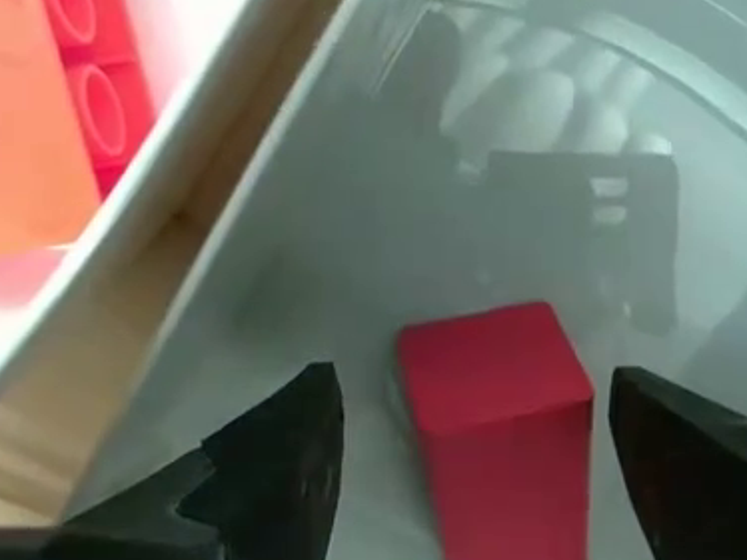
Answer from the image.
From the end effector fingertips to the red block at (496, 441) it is 9mm.
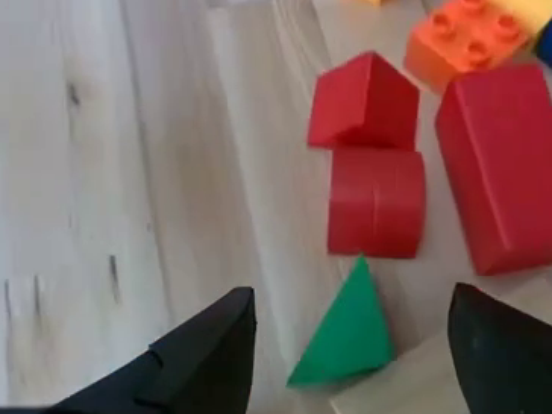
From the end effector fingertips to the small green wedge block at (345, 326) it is 21mm.
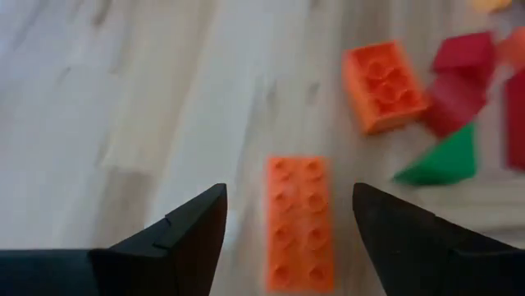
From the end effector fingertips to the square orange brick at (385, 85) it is 90mm.
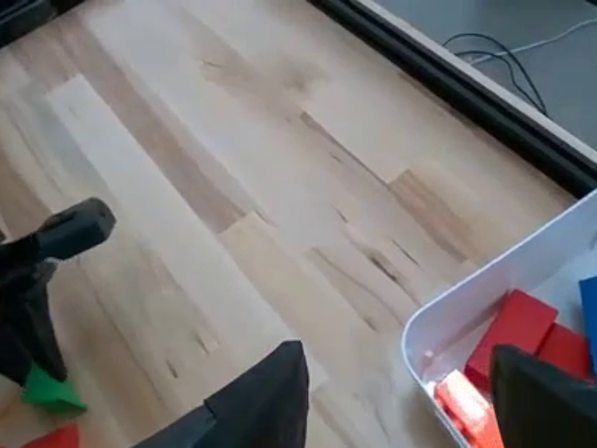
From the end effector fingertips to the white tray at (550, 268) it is 253mm.
